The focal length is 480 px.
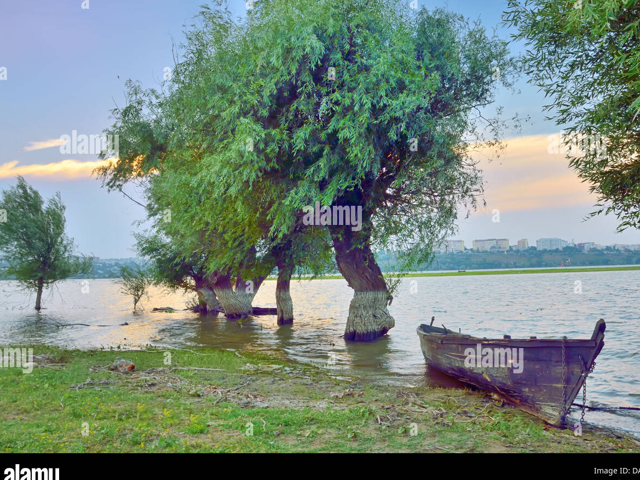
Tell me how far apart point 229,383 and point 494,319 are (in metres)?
28.1

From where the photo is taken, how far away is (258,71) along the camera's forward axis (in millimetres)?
16460

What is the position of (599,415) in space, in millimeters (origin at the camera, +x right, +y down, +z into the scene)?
(6948, 4351, 11790)

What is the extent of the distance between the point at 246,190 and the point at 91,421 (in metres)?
10.7

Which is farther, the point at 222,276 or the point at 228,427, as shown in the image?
the point at 222,276

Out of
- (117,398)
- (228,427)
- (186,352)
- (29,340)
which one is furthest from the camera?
(29,340)

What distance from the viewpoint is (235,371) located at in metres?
15.2

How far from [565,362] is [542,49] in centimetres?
822

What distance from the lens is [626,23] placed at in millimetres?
9953

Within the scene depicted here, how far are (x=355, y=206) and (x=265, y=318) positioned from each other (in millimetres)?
20055

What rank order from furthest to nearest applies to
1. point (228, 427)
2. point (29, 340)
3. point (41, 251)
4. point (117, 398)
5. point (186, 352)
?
1. point (41, 251)
2. point (29, 340)
3. point (186, 352)
4. point (117, 398)
5. point (228, 427)

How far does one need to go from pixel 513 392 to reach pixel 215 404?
6.85 meters

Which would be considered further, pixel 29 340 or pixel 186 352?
pixel 29 340

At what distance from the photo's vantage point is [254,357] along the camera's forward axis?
1973cm

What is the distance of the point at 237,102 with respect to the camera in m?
16.9

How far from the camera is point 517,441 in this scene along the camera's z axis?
8.36 metres

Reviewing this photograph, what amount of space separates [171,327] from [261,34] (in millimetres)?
23231

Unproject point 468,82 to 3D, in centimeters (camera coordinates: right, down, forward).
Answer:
(612, -646, 1971)

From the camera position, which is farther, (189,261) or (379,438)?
(189,261)

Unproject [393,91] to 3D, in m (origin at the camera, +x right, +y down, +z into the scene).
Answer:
(2.50, -5.08, 16.42)

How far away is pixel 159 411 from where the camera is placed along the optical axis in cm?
945

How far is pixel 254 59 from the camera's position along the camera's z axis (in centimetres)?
1676

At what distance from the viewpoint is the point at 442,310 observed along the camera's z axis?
46491 millimetres
